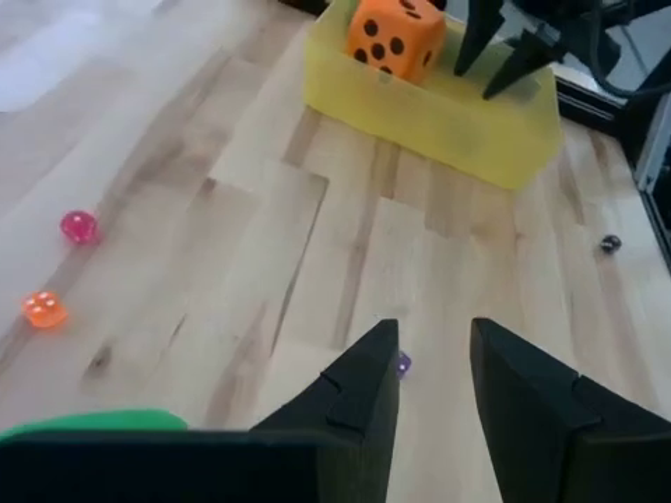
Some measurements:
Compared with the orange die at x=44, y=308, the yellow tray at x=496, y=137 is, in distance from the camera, farther.
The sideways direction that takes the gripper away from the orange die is right.
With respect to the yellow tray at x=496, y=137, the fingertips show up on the left side of the frame.
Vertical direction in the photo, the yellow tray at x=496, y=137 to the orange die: down.
